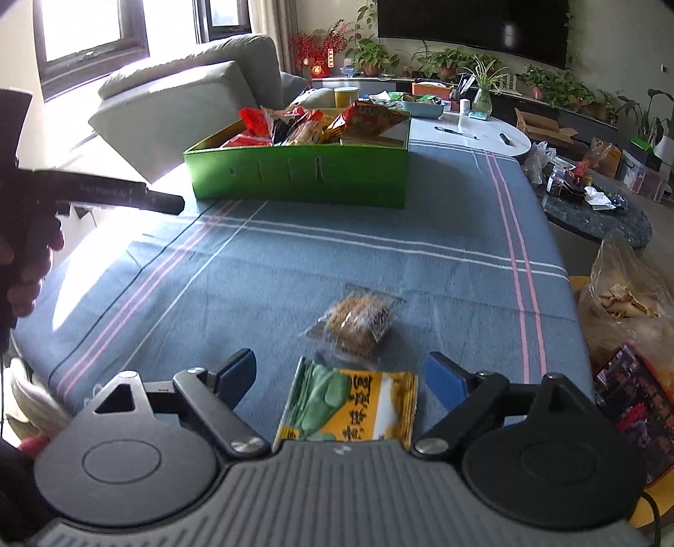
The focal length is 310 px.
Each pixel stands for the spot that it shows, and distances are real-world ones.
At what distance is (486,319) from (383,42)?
2.504 metres

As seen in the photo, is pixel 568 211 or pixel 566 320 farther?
pixel 568 211

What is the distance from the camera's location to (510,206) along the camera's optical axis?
316mm

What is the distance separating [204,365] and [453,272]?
19.6cm

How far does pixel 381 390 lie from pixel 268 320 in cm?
9.6

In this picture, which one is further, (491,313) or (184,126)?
(184,126)

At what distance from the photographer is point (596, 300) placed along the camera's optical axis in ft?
0.746

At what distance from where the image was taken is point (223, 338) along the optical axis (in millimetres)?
201

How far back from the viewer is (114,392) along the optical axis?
67 millimetres

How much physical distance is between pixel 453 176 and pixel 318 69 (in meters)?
2.239

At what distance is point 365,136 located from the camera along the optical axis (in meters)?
0.336

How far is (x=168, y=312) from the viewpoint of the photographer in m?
0.220

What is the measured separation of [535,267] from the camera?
237 millimetres

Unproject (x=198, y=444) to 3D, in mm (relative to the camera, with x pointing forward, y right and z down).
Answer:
(52, -29, 33)

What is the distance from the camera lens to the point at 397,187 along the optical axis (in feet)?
0.982

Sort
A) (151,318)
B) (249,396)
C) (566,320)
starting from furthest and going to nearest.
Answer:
(151,318), (566,320), (249,396)

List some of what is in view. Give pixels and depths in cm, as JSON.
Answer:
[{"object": "box", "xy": [303, 181], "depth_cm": 31.8}, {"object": "cluttered white table", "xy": [476, 126], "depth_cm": 91.4}]

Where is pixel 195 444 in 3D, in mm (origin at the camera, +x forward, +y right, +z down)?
(52, -29, 34)
